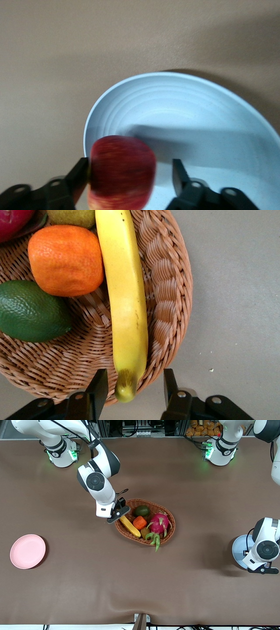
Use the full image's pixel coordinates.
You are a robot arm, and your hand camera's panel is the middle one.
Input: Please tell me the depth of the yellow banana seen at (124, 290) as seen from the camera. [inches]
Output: roughly 7.5in
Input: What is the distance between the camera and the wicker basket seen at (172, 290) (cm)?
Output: roughly 17.8cm
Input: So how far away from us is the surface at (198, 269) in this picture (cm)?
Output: roughly 23.1cm
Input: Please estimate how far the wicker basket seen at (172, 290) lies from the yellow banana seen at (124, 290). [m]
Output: roughly 0.046m
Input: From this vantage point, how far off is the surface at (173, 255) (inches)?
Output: roughly 6.5in
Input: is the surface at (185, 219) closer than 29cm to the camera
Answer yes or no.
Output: yes
